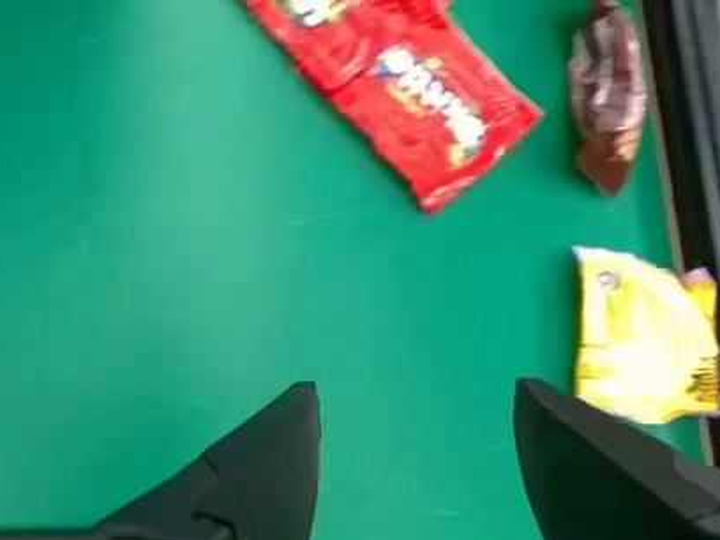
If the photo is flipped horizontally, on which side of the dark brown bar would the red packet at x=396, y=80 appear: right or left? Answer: right
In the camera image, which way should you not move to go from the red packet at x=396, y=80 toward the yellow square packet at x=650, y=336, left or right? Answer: left
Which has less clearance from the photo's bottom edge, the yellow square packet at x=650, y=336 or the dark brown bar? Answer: the yellow square packet
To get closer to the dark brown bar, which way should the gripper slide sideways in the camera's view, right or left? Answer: right
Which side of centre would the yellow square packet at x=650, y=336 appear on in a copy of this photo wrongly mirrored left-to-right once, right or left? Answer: left
